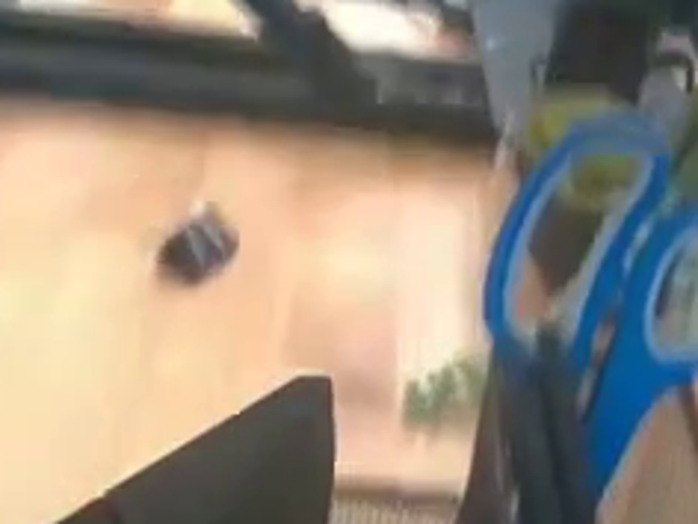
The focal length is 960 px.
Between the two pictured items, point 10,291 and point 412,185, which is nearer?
point 10,291

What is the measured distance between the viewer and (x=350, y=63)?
52.7cm

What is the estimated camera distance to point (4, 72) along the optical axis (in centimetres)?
52.8

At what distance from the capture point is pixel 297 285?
0.428 meters

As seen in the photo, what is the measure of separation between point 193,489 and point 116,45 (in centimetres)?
50.7

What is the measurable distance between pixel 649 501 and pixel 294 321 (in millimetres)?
190

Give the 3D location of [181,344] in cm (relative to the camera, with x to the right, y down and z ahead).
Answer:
(-6.4, 3.3, 39.0)

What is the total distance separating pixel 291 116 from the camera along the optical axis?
537 mm

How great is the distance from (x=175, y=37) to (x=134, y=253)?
177 millimetres

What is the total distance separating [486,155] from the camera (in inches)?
21.17

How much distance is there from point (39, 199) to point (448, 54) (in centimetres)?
24.6

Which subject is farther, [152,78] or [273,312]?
[152,78]

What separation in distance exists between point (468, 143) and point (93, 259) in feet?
0.723

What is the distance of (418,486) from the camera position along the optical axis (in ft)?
1.122

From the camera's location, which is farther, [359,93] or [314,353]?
[359,93]

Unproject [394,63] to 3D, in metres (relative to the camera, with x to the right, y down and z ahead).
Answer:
(0.028, -0.114, 0.556)

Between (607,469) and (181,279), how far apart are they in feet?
0.731

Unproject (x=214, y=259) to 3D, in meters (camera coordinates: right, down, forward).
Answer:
(-0.057, -0.001, 0.434)

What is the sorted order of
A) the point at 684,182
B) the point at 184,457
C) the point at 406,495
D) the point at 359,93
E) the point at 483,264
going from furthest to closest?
the point at 359,93 → the point at 483,264 → the point at 684,182 → the point at 406,495 → the point at 184,457

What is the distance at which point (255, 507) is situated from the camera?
0.088m

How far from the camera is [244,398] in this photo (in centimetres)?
37.0

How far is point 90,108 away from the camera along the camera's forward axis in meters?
0.532

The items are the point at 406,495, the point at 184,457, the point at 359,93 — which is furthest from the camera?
the point at 359,93
